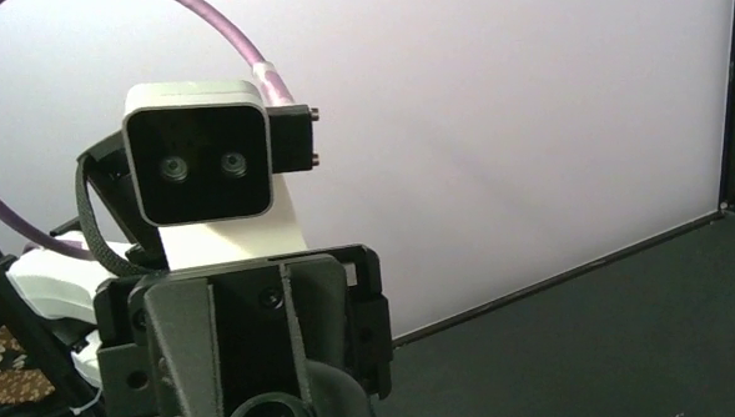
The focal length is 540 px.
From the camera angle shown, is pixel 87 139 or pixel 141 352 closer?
pixel 141 352

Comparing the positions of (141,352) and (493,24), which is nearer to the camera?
(141,352)

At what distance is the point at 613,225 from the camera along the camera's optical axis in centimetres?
80.7

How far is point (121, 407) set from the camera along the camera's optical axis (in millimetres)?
190

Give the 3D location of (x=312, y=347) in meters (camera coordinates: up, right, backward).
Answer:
(-0.044, -0.017, -0.171)

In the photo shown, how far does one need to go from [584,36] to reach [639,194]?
0.272 metres

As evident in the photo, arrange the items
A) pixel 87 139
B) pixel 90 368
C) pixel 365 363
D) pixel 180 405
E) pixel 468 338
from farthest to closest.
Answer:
pixel 468 338 → pixel 87 139 → pixel 90 368 → pixel 365 363 → pixel 180 405

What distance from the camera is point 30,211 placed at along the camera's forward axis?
2.018ft

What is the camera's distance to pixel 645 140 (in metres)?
0.763

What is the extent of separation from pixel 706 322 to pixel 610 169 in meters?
0.255

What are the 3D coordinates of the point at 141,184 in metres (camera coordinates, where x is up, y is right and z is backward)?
(0.007, -0.069, -0.175)

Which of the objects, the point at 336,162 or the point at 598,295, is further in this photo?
the point at 598,295

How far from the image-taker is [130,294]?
0.186 meters

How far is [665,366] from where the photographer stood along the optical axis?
22.89 inches

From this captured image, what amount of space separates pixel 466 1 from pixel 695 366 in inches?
19.41

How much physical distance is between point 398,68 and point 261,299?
499 millimetres

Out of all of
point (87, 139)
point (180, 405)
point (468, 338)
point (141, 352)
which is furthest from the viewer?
point (468, 338)

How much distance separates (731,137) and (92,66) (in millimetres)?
873

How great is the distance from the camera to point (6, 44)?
551 mm

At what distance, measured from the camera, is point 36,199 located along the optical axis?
61.1cm

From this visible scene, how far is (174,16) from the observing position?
572 millimetres

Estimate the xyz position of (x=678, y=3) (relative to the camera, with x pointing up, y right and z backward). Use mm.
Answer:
(277, 418, -691)

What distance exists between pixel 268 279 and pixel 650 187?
77.7 centimetres
